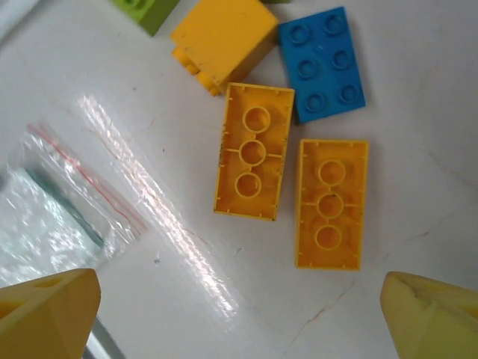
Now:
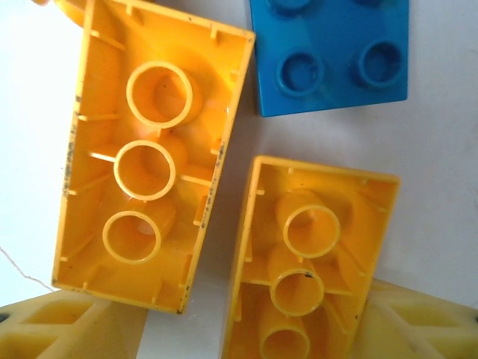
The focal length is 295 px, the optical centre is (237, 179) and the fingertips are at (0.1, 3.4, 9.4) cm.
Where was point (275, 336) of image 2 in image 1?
[322, 232]
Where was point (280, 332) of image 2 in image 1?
[324, 229]
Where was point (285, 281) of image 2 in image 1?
[323, 200]
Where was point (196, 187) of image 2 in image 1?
[273, 163]
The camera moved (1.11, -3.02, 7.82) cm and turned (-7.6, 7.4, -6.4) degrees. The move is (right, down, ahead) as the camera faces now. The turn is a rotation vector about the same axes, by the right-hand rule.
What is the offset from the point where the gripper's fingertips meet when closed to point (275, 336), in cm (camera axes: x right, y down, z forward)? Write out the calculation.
Match in image 1: (322, 232)
Lens distortion: small
Corrected for the turn = (322, 232) rotated by (7.6, -7.4, 6.4) degrees = (277, 198)
Disparity in y = 198 - 336 = -138 px
Pixels from centre = 198 - 179 = 19 px
Depth = (focal length · move down - pixels from centre · move ahead) / disparity = (295 · (-3.02) - 19 · 7.82) / (-138) = (-890.9 - 148.58) / (-138) = -1039.48 / (-138) = 7.5 cm
Right of the camera = (x - centre x) · depth / focal length = (275 - 237) · 7.5 / 295 = 1.0 cm
Down from the camera = (y - centre y) · depth / focal length = (336 - 179) · 7.5 / 295 = 4.0 cm
Offset = (right, down, depth) - fingertips = (1.0, 4.0, 7.5) - (0.1, 3.4, 9.4) = (0.9, 0.6, -1.9) cm
Between the fingers? yes
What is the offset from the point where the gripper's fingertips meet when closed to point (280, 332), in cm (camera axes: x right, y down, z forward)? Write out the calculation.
Match in image 1: (324, 229)
Lens distortion: small
Corrected for the turn = (324, 229) rotated by (7.6, -7.4, 6.4) degrees = (279, 195)
Disparity in y = 195 - 332 = -137 px
Pixels from centre = 195 - 179 = 16 px
Depth = (focal length · move down - pixels from centre · move ahead) / disparity = (295 · (-3.02) - 16 · 7.82) / (-137) = (-890.9 - 125.12) / (-137) = -1016.02 / (-137) = 7.4 cm
Right of the camera = (x - centre x) · depth / focal length = (280 - 237) · 7.4 / 295 = 1.1 cm
Down from the camera = (y - centre y) · depth / focal length = (332 - 179) · 7.4 / 295 = 3.8 cm
Offset = (right, down, depth) - fingertips = (1.1, 3.8, 7.4) - (0.1, 3.4, 9.4) = (1.0, 0.4, -2.0) cm
Between the fingers? yes
